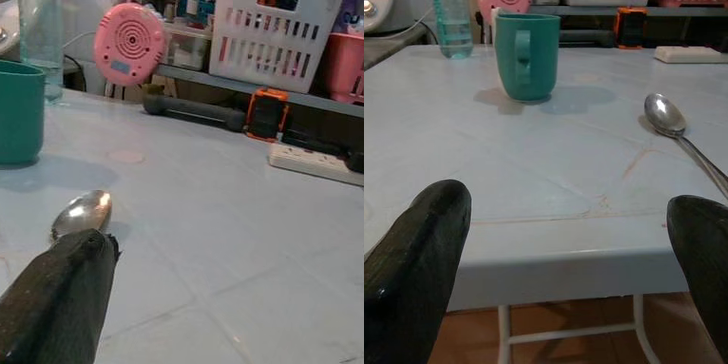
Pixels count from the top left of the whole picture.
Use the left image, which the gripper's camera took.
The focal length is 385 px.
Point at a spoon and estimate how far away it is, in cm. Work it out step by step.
Position in the image: (80, 214)
Edge pixels: (55, 220), (111, 209)
Apparent span = sqrt((111 - 55)^2 + (220 - 209)^2) = 57 px
Actual span ≈ 4.3 cm
Distance = focal length * actual span / apparent span = 385 * 4.3 / 57 = 29.0 cm
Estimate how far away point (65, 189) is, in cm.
37.5
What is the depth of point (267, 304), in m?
0.271
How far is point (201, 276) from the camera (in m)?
0.287
